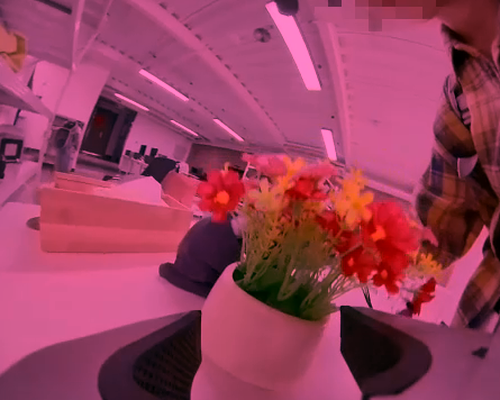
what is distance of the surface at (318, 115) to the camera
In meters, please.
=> 3.08 m.
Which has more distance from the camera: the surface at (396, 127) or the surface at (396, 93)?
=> The surface at (396, 127).
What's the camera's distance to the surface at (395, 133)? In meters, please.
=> 2.30 m.
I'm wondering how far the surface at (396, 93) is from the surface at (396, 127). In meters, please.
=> 0.75 m.
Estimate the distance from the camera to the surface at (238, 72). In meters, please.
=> 2.82 m.
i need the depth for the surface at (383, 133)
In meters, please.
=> 2.49 m.
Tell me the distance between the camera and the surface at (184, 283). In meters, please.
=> 0.20 m.
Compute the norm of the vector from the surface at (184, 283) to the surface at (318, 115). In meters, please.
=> 3.66 m.
